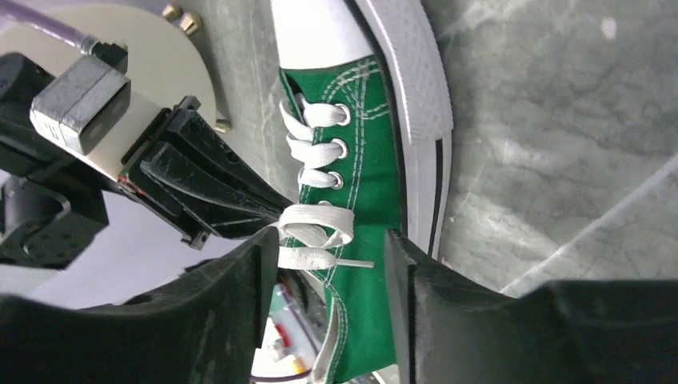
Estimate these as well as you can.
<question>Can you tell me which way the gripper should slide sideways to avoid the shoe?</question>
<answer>left</answer>
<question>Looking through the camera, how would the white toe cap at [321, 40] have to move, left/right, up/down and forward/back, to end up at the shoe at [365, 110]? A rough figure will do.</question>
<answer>1 in right, 1 in down and 0 in forward</answer>
